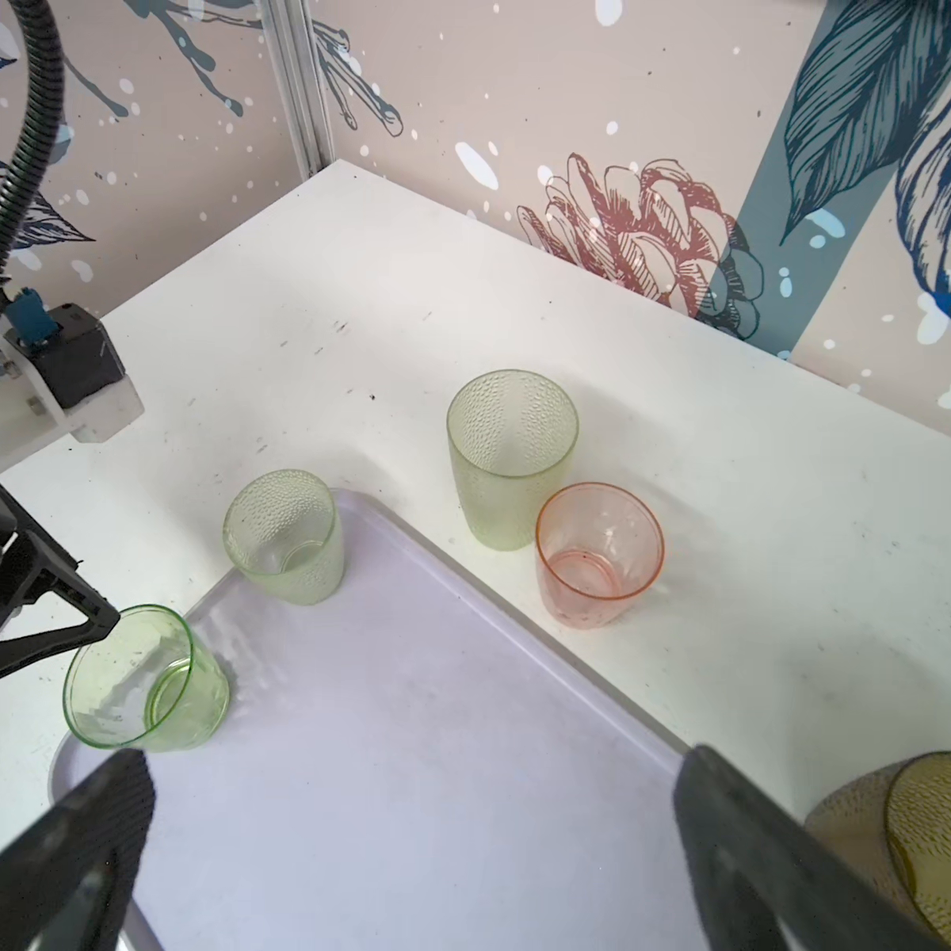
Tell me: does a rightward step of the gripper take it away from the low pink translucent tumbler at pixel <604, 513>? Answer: no
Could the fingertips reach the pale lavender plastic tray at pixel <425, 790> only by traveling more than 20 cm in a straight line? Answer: yes
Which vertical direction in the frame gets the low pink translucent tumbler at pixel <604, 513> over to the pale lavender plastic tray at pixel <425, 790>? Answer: down
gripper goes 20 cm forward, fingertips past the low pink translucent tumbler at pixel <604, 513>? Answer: no
